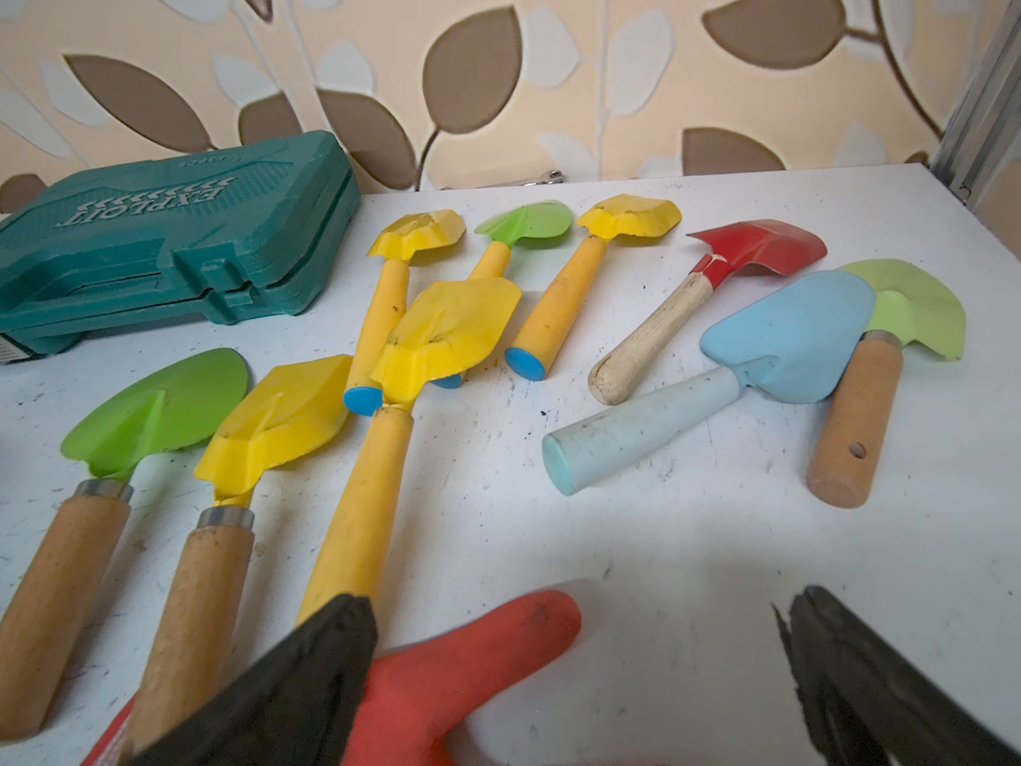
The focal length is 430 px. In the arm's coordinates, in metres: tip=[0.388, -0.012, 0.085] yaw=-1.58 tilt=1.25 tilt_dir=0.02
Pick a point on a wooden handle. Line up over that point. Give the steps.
Wooden handle: at (838, 472)
Going straight down, the gripper lands at: (591, 694)
Error right in the picture ≈ 0.101 m
Error up in the picture ≈ 0.064 m
Picture right, in the arm's axes = (cos(yaw), sin(yaw)) = (cos(-1.58), sin(-1.58)) = (-0.009, -1.000)
Picture up, in the arm's axes = (-sin(yaw), cos(yaw)) = (1.000, -0.009)
Move = error right × picture right + error up × picture up = 0.101 × (-0.009, -1.000) + 0.064 × (1.000, -0.009) = (0.063, -0.102) m
Goal = tip + move = (0.388, -0.012) + (0.063, -0.102) = (0.451, -0.114) m
Distance to move = √(0.063² + (-0.102)²) = 0.120 m
Lined up already (within 0.02 m)? 0.120 ≥ 0.02, so no
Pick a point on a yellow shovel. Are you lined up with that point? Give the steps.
Yellow shovel: at (639, 216)
Going straight down, the gripper lands at: (591, 694)
Error right in the picture ≈ 0.043 m
Error up in the picture ≈ 0.249 m
Picture right, in the arm's axes = (cos(yaw), sin(yaw)) = (cos(-1.58), sin(-1.58)) = (-0.009, -1.000)
Picture up, in the arm's axes = (-sin(yaw), cos(yaw)) = (1.000, -0.009)
Move = error right × picture right + error up × picture up = 0.043 × (-0.009, -1.000) + 0.249 × (1.000, -0.009) = (0.249, -0.045) m
Goal = tip + move = (0.388, -0.012) + (0.249, -0.045) = (0.637, -0.057) m
Distance to move = √(0.249² + (-0.045)²) = 0.253 m
Lined up (within 0.02 m)? 0.253 ≥ 0.02, so no
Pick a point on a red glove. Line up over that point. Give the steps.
Red glove: at (426, 687)
Going straight down, the gripper lands at: (591, 694)
Error right in the picture ≈ -0.054 m
Error up in the picture ≈ 0.001 m
Picture right, in the arm's axes = (cos(yaw), sin(yaw)) = (cos(-1.58), sin(-1.58)) = (-0.009, -1.000)
Picture up, in the arm's axes = (-sin(yaw), cos(yaw)) = (1.000, -0.009)
Move = error right × picture right + error up × picture up = -0.054 × (-0.009, -1.000) + 0.001 × (1.000, -0.009) = (0.001, 0.054) m
Goal = tip + move = (0.388, -0.012) + (0.001, 0.054) = (0.389, 0.042) m
Distance to move = √(0.001² + 0.054²) = 0.054 m
Lined up already (within 0.02 m)? 0.054 ≥ 0.02, so no
